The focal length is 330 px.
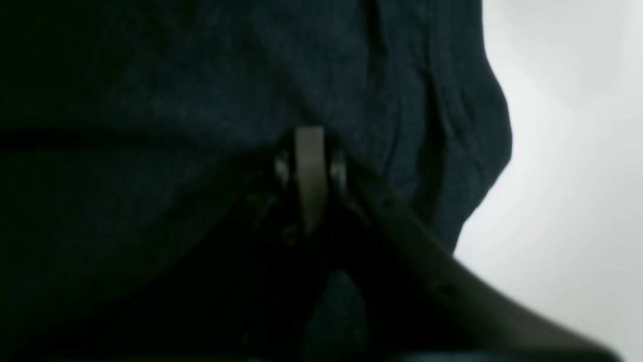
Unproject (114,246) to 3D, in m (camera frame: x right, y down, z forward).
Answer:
(-0.066, 0.021, 0.103)

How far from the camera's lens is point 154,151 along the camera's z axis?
10.9cm

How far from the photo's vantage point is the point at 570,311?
13.0 cm

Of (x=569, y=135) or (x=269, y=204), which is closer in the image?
(x=269, y=204)

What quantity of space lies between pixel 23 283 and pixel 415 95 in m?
0.145

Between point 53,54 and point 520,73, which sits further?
point 520,73

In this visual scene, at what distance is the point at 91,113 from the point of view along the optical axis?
4.12 inches

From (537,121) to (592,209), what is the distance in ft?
0.150

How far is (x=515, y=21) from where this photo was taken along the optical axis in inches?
5.74

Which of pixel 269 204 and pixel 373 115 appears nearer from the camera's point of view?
pixel 269 204

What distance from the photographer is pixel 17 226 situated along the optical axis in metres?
0.099

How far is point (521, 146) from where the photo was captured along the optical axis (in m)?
0.135

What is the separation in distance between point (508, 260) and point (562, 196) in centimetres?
4.0

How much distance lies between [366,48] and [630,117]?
0.138 m

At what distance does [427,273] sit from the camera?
6.0cm

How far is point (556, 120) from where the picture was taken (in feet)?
0.470

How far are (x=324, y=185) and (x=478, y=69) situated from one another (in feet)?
0.278

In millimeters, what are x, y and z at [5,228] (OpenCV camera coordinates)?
(-96, 14, 98)

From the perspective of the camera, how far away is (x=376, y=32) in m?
0.129

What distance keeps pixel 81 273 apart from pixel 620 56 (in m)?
0.251

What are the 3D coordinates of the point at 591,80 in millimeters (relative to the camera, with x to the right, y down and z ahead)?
(129, -48, 153)
